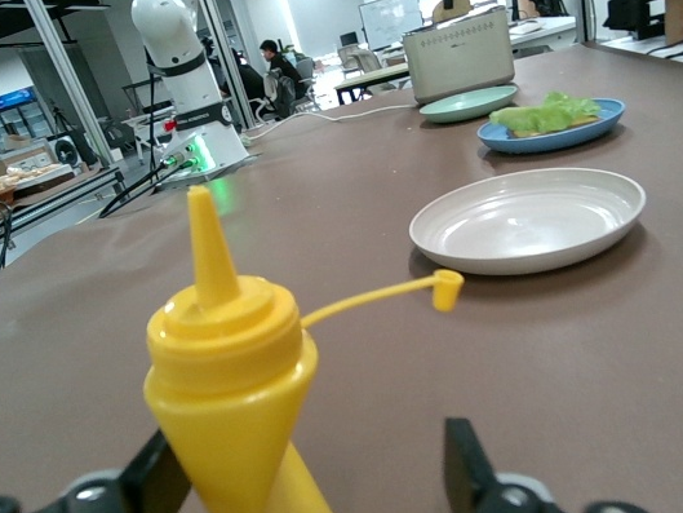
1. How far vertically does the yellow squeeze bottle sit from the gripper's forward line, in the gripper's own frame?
up: 4.3 cm
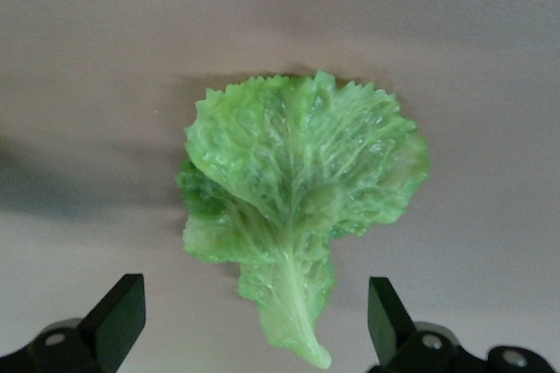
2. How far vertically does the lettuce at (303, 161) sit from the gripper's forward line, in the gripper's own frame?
up: 5.3 cm
